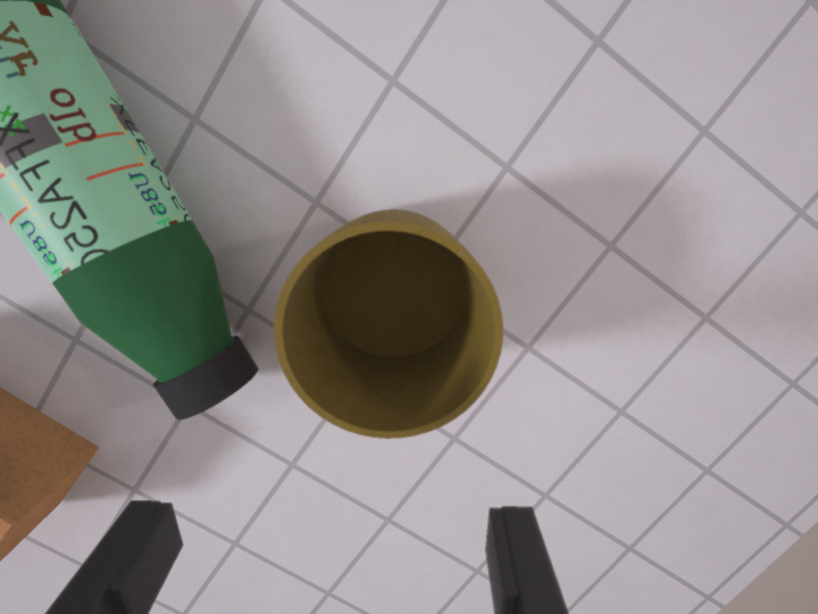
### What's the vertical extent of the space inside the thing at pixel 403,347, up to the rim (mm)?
51

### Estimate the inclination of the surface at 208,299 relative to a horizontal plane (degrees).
74

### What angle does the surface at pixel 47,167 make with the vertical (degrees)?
72

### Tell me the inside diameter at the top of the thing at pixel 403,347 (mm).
55

